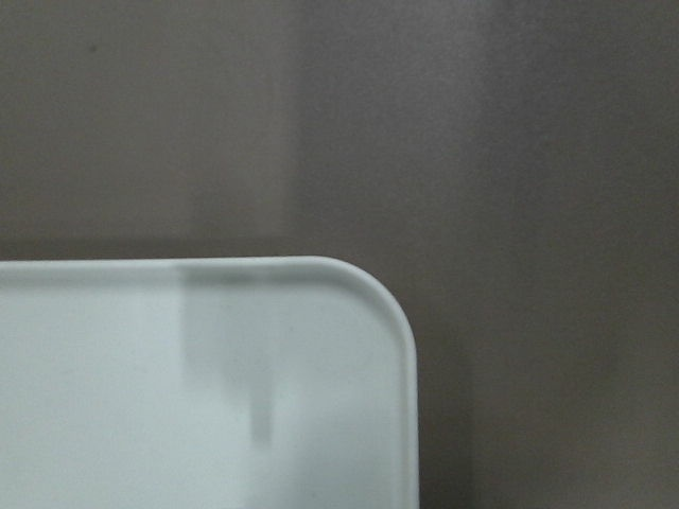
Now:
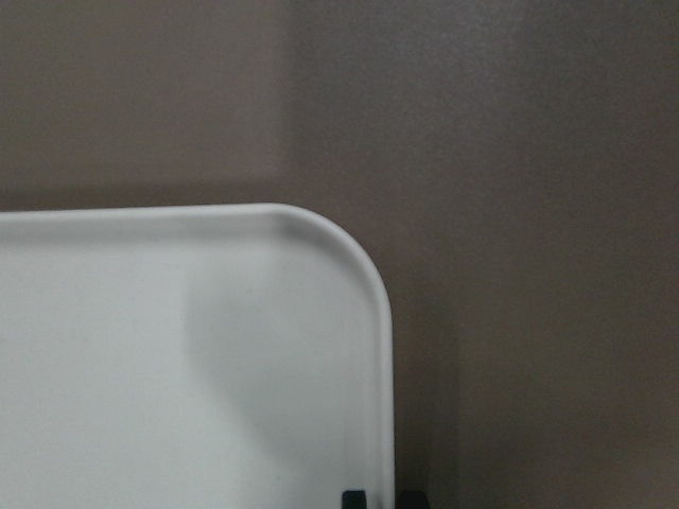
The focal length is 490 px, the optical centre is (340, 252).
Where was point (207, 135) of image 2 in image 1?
[222, 199]
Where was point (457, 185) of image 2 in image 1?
[430, 243]
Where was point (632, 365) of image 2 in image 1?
[576, 396]
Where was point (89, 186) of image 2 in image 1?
[119, 239]
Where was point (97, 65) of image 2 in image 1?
[130, 139]
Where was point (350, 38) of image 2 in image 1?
[342, 124]
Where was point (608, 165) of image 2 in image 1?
[551, 230]
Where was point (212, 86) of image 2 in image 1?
[227, 159]
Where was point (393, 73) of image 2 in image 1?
[376, 152]
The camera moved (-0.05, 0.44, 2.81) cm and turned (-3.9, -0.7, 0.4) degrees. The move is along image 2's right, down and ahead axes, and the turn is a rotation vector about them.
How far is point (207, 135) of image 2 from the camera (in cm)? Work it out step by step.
In image 1: (222, 199)
Lens distortion: small
With the camera's turn undone = (222, 199) rotated by (3.9, 0.7, -0.4) degrees = (227, 166)
Parallax in y = 166 - 135 = 31 px
Pixels from centre = 166 - 252 = -86 px
Depth = (focal length × move down - pixels from centre × move ahead) / parallax = (490 × 0.44 - (-86) × 2.81) / 31 = (215.6 - (-241.66)) / 31 = 457.26 / 31 = 14.8 cm
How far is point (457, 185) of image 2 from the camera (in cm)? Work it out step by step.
In image 1: (430, 243)
Lens distortion: small
With the camera's turn undone = (430, 243) rotated by (3.9, 0.7, -0.4) degrees = (436, 209)
Parallax in y = 209 - 185 = 24 px
Pixels from centre = 209 - 252 = -43 px
Depth = (focal length × move down - pixels from centre × move ahead) / parallax = (490 × 0.44 - (-43) × 2.81) / 24 = (215.6 - (-120.83)) / 24 = 336.43 / 24 = 14.0 cm
